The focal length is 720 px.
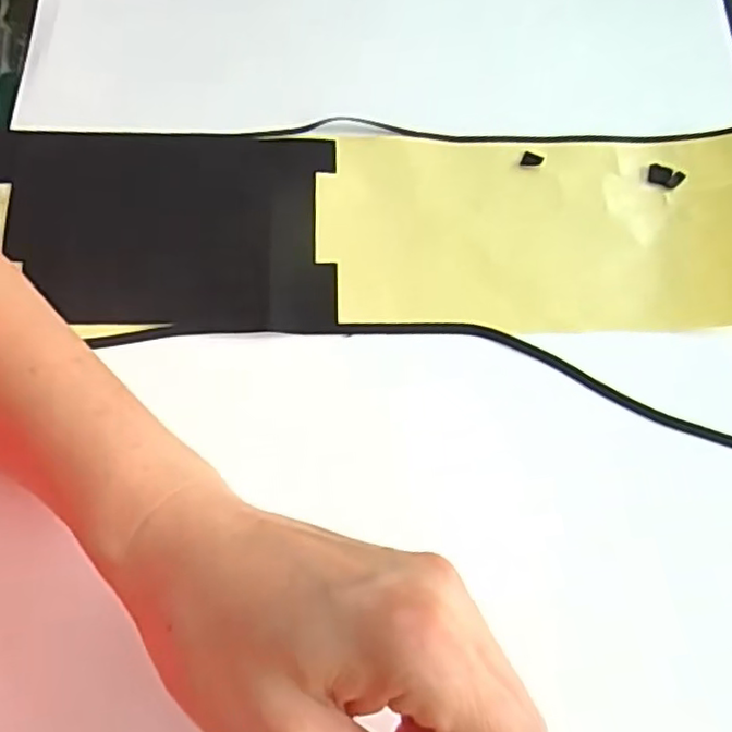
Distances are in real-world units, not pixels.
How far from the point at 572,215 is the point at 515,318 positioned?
65 millimetres

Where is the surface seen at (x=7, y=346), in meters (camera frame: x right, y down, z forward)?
(-0.121, -0.006, 0.242)

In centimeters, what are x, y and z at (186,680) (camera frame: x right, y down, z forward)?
(-4.7, 8.2, 18.8)

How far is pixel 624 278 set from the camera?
0.34 metres

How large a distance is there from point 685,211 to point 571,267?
7.2 centimetres

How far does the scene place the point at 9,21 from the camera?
0.37 meters

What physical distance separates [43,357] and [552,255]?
223 mm

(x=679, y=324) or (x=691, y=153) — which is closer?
(x=679, y=324)

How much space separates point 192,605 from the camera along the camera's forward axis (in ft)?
0.62

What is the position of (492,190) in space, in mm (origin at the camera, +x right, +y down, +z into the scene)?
(62, -85, 348)

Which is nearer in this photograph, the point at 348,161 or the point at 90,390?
the point at 90,390

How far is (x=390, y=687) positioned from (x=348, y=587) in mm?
26

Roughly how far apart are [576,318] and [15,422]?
0.23 metres

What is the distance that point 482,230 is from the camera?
33.9 centimetres

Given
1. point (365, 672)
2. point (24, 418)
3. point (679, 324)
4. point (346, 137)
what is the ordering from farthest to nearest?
point (346, 137) > point (679, 324) > point (24, 418) > point (365, 672)

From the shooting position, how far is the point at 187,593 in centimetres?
19.2

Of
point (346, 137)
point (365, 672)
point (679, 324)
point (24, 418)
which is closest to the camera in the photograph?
point (365, 672)

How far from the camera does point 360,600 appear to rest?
182 millimetres

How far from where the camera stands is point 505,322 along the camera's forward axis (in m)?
0.32

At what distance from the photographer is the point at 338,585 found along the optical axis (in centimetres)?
18.6

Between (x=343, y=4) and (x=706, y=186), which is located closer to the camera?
(x=706, y=186)

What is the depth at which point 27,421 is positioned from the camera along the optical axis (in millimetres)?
227

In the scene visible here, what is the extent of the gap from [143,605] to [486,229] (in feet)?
0.74
